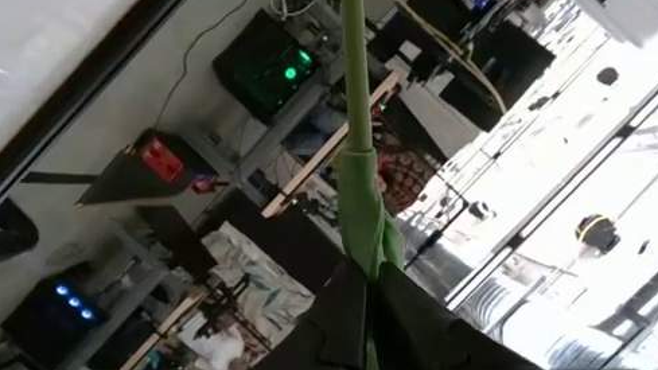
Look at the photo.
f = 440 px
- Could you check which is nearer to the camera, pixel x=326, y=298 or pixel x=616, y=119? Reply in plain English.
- Looking at pixel x=326, y=298 and pixel x=616, y=119, the camera sits closer to pixel x=326, y=298.
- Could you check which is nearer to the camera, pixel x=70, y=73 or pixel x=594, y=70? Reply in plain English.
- Looking at pixel x=70, y=73 and pixel x=594, y=70, the camera sits closer to pixel x=70, y=73.
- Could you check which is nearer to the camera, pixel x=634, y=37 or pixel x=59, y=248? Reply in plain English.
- Looking at pixel x=634, y=37 and pixel x=59, y=248, the camera sits closer to pixel x=59, y=248.
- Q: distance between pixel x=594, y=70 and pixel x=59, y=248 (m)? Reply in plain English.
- distance from pixel x=594, y=70 to pixel x=59, y=248 is roughly 4.51 metres
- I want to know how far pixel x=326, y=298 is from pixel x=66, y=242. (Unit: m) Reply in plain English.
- distance from pixel x=326, y=298 to pixel x=66, y=242 is roughly 3.17 metres
